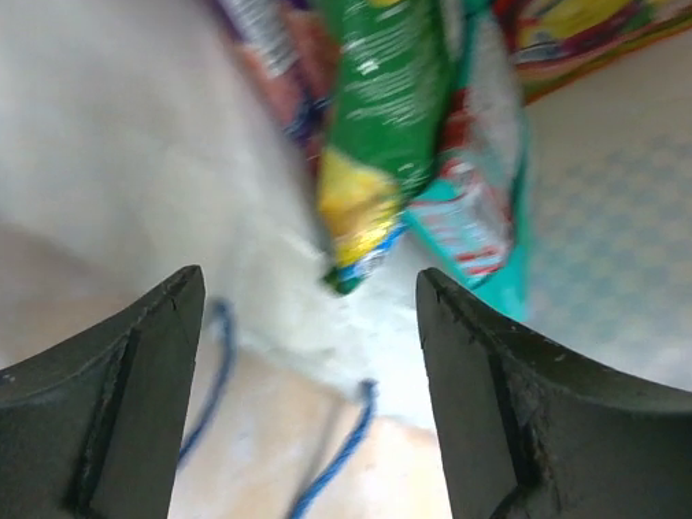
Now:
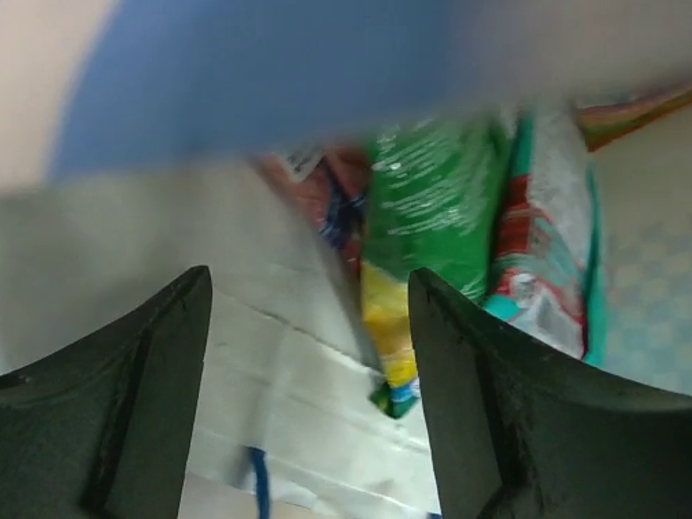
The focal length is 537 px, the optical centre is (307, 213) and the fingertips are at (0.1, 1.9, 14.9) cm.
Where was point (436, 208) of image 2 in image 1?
[392, 95]
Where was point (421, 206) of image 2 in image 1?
[378, 91]
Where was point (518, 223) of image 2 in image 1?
[458, 125]
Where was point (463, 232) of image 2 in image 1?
[413, 124]
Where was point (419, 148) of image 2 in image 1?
[385, 36]
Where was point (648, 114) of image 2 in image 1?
[574, 72]
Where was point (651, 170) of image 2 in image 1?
[571, 120]
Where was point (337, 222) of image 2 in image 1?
[302, 123]
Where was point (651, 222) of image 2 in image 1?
[572, 164]
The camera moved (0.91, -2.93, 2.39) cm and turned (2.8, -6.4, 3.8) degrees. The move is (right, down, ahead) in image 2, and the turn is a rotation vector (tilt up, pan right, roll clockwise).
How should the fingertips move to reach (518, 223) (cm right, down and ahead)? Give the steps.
Match in image 1: (458, 125)
Lens distortion: small
Without the rotation = (458, 125) rotated by (-2.8, 6.4, -3.8) degrees = (518, 137)
Parallax in y = 137 - 223 = -86 px
Pixels from centre = 137 - 213 = -76 px
Depth = (focal length * move down - pixels from centre * move ahead) / parallax = (537 * (-2.93) - (-76) * 2.39) / (-86) = (-1573.41 - (-181.64)) / (-86) = -1391.77 / (-86) = 16.2 cm
Right of the camera = (x - centre x) * depth / focal length = (518 - 307) * 16.2 / 537 = 6.4 cm
Down from the camera = (y - centre y) * depth / focal length = (223 - 213) * 16.2 / 537 = 0.3 cm
Offset = (right, down, depth) - fingertips = (6.4, 0.3, 16.2) - (0.1, 1.9, 14.9) = (6.3, -1.6, 1.3) cm
Between the fingers? no
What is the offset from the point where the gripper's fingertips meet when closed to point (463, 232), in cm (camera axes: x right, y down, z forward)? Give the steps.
Match in image 1: (413, 124)
Lens distortion: small
Without the rotation = (413, 124) rotated by (-2.8, 6.4, -3.8) degrees = (470, 140)
Parallax in y = 140 - 232 = -92 px
Pixels from centre = 140 - 213 = -73 px
Depth = (focal length * move down - pixels from centre * move ahead) / parallax = (537 * (-2.93) - (-73) * 2.39) / (-92) = (-1573.41 - (-174.47)) / (-92) = -1398.94 / (-92) = 15.2 cm
Right of the camera = (x - centre x) * depth / focal length = (463 - 307) * 15.2 / 537 = 4.4 cm
Down from the camera = (y - centre y) * depth / focal length = (232 - 213) * 15.2 / 537 = 0.5 cm
Offset = (right, down, depth) - fingertips = (4.4, 0.5, 15.2) - (0.1, 1.9, 14.9) = (4.3, -1.4, 0.3) cm
Between the fingers? maybe
